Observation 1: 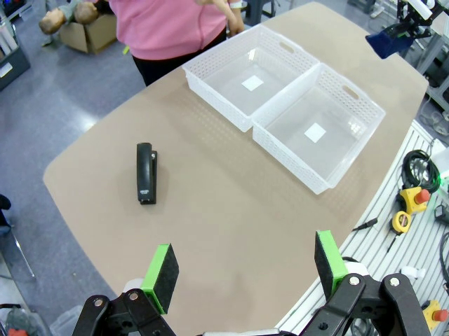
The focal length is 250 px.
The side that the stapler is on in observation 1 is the left.
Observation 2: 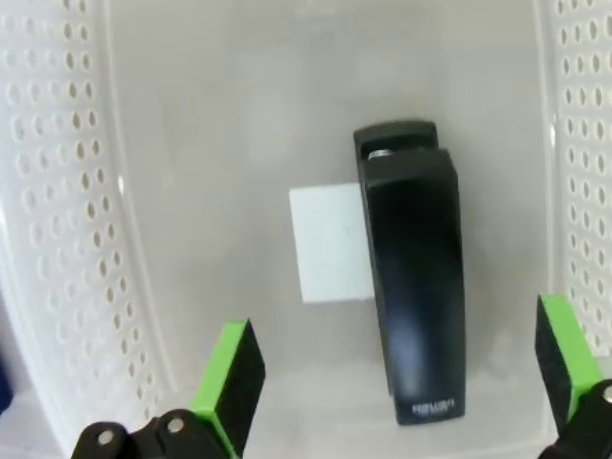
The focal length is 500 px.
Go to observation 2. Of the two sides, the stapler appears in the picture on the right.
